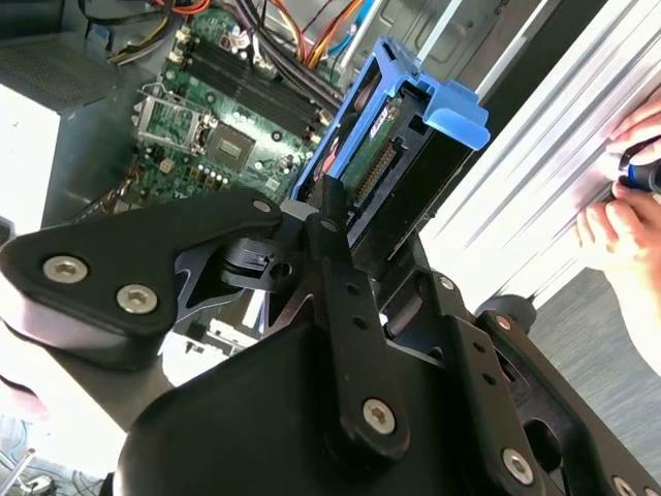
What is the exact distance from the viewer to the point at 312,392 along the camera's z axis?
7.1 centimetres

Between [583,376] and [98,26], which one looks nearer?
[98,26]

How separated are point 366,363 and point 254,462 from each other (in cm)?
2.5

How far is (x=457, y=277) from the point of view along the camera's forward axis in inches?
20.29

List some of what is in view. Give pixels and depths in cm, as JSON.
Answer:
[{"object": "disk", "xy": [377, 156], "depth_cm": 13.4}]

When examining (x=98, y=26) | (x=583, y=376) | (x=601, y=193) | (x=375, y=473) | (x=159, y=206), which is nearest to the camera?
(x=375, y=473)

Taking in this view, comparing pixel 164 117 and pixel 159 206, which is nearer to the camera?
pixel 159 206

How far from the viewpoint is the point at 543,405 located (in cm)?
9.7

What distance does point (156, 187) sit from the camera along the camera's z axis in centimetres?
46.7

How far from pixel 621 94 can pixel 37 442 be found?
2900 mm

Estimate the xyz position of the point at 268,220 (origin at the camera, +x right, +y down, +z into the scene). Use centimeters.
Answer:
(-1.6, -0.7, 10.9)

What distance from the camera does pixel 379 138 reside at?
5.33 inches

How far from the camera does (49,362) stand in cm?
6.4

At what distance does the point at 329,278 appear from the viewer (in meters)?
0.091

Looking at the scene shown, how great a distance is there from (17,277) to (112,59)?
15.80 inches

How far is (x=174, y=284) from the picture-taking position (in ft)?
0.244

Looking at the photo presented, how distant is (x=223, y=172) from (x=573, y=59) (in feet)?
1.191

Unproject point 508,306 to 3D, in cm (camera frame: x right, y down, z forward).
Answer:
(23.0, 7.8, 52.3)
